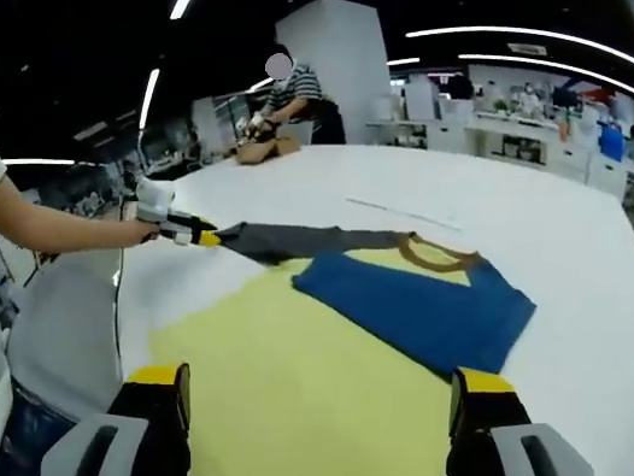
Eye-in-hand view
- farther from camera (the surface at (459, 160) vs the surface at (350, 225)): the surface at (459, 160)
- further back: the surface at (471, 212) or the surface at (364, 304): the surface at (471, 212)
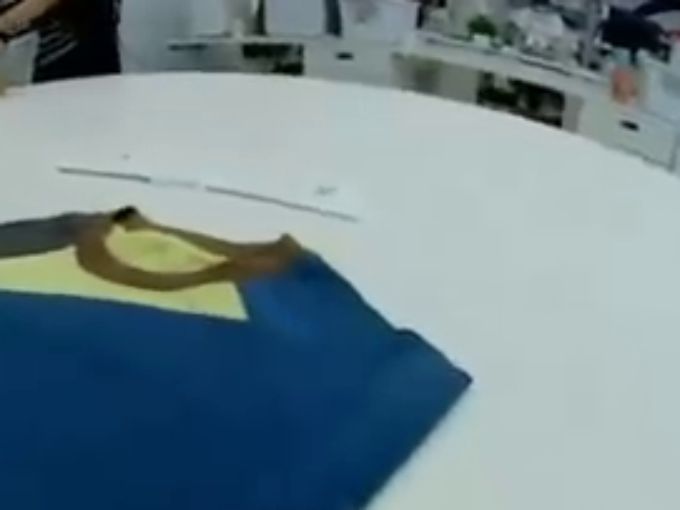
- farther from camera (the surface at (199, 212) vs the surface at (377, 496)): the surface at (199, 212)
- further back: the surface at (558, 282) or the surface at (114, 363): the surface at (558, 282)
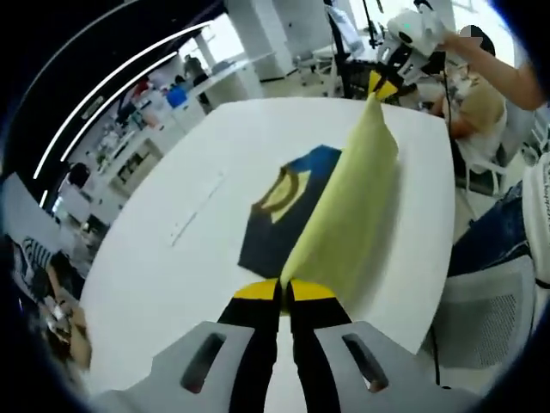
- farther from camera (the surface at (239, 155) vs the surface at (223, 132)): the surface at (223, 132)
- further back: the surface at (282, 251) or the surface at (169, 231): the surface at (169, 231)
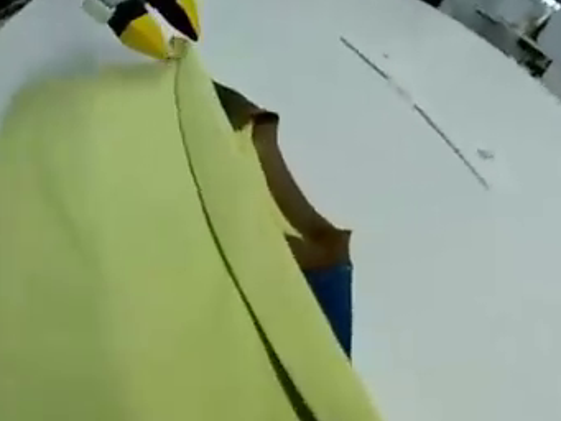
- farther from camera (the surface at (300, 173) vs the surface at (236, 71)): the surface at (236, 71)
- further back: the surface at (191, 193) or the surface at (194, 25): the surface at (194, 25)
